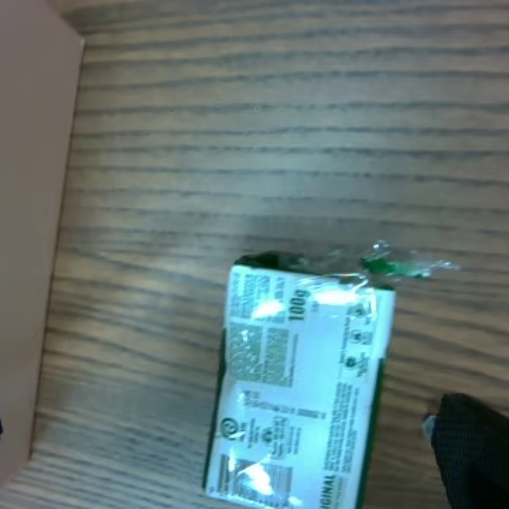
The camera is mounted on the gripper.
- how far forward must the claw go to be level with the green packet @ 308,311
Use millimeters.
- Roughly 63 millimeters
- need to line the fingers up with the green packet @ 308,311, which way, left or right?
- Right
